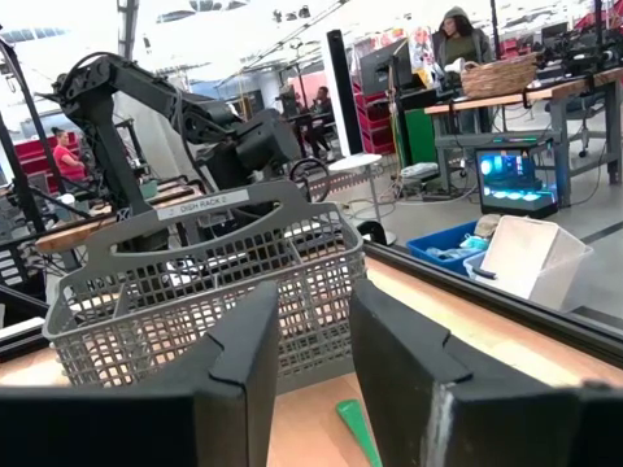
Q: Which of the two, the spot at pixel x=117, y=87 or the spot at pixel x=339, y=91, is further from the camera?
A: Of the pair the spot at pixel x=117, y=87 and the spot at pixel x=339, y=91, the one farther out is the spot at pixel x=339, y=91.
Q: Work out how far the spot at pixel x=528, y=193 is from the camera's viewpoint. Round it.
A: The depth of the spot at pixel x=528, y=193 is 11 ft.
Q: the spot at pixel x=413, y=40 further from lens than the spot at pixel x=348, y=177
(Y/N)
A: Y.
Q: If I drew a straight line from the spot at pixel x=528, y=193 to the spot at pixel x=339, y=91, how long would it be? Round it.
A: The spot at pixel x=528, y=193 and the spot at pixel x=339, y=91 sit about 6 ft from each other.
